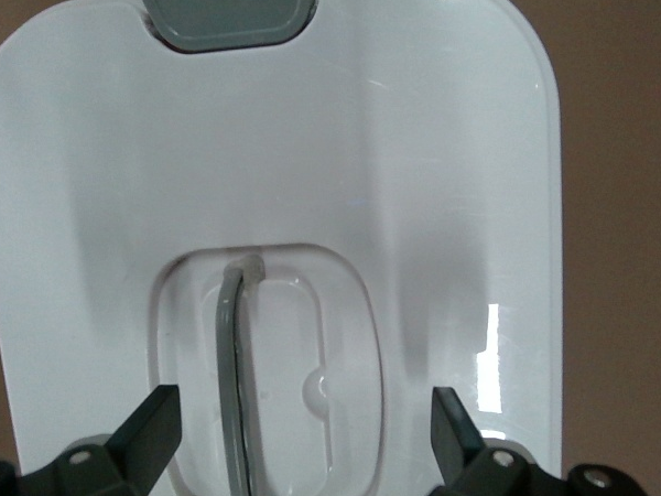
Operator: closest to cam between the spot at pixel (321, 79) and the spot at pixel (23, 370)?
[A] the spot at pixel (23, 370)
[B] the spot at pixel (321, 79)
Robot: B
